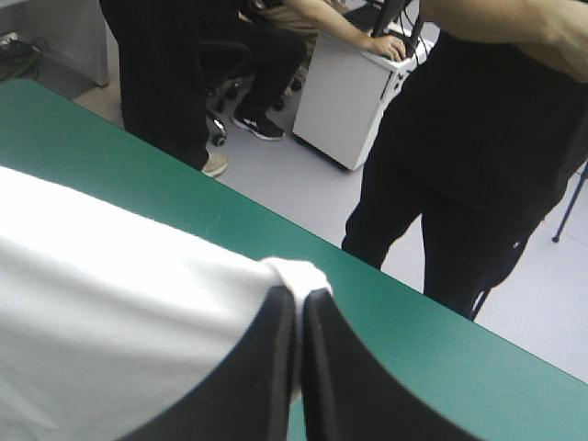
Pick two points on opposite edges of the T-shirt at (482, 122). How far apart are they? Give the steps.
Real size ~ 36.6 cm
Edges: (406, 82), (573, 170)
Apparent size = sqrt((573 - 406)**2 + (170 - 82)**2) = 189 px
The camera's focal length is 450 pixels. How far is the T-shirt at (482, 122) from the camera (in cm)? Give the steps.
Distance = focal length * real size / apparent size = 450 * 36.6 / 189 = 87.1 cm
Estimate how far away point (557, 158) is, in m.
0.83
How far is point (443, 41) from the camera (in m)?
0.87
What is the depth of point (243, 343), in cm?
8.9
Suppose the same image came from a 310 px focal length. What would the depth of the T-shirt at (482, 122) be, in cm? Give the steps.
Distance = focal length * real size / apparent size = 310 * 36.6 / 189 = 60.0 cm
